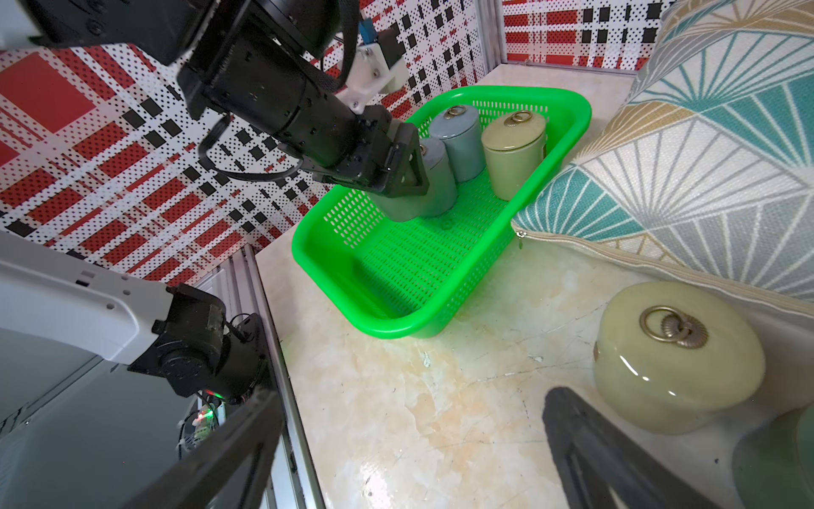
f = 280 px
Prompt: How much approach distance remains between the fingertips and the green basket located at (418, 272), in cm? No need to be exact. Write numbers in words.
Response: Twenty-eight centimetres

Prompt: Should the end effector go left or right so it's aligned with the green basket located at (418, 272)?
Response: Right

